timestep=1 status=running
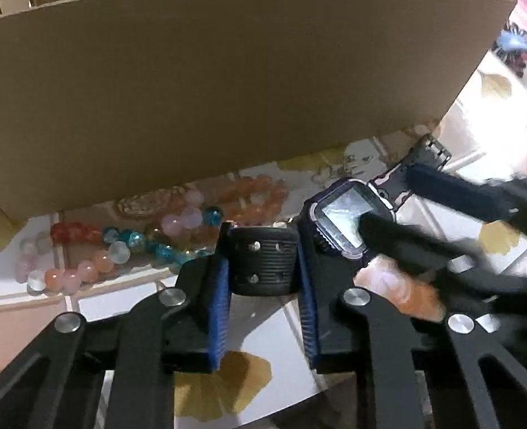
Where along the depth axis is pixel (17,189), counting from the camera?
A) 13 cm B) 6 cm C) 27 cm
A
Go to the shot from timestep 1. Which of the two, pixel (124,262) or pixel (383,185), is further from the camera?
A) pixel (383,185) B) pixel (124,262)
A
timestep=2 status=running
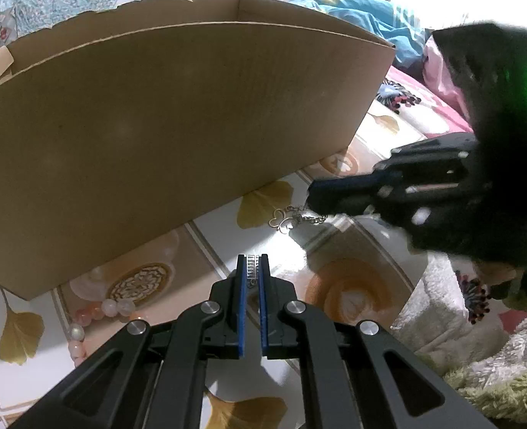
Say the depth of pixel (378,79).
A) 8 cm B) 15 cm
B
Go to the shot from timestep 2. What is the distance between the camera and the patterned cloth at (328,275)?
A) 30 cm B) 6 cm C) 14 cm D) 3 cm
C
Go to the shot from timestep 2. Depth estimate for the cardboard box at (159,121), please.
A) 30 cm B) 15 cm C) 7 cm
C
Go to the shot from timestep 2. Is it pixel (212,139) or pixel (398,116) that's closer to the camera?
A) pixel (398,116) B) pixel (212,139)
B
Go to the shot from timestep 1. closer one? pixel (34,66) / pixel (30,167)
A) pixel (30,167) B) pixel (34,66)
B
